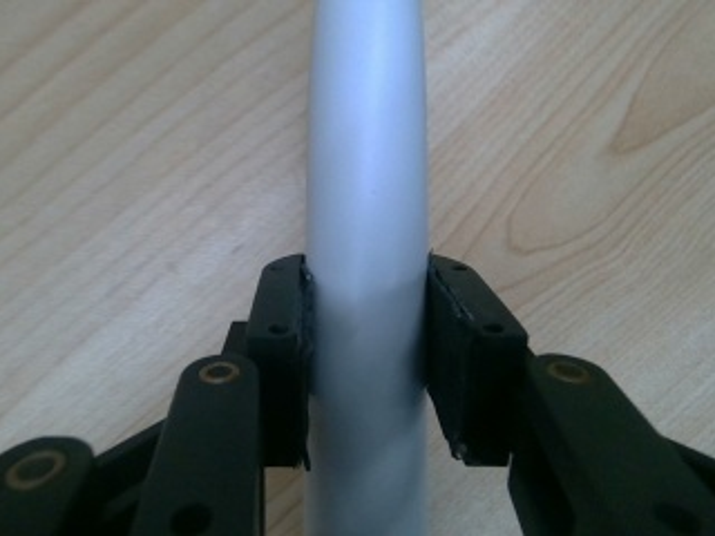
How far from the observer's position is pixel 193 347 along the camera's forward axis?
0.426ft

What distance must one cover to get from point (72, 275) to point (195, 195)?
40 mm

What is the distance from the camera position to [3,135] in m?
0.126

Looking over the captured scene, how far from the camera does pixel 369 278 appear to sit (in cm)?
8.9

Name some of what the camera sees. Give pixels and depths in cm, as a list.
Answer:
- silvery-white toothbrush handle [367, 224]: 8.9 cm

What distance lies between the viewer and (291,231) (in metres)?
0.135

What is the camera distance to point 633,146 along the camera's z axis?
14.9cm

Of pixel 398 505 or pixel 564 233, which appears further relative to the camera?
pixel 564 233

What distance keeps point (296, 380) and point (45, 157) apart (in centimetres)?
10.6

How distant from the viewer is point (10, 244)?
12.5 cm

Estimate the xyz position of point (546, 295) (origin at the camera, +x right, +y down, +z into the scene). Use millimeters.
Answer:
(53, 8, 143)

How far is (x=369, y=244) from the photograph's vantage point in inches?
3.50

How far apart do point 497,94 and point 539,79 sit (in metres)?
0.014

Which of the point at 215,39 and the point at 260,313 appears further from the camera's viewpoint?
the point at 215,39

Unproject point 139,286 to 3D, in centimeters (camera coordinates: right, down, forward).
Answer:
(-6.0, 0.5, 12.9)

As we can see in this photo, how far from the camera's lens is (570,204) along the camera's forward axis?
14.5cm

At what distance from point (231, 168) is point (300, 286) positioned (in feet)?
0.192

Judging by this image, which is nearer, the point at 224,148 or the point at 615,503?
the point at 615,503
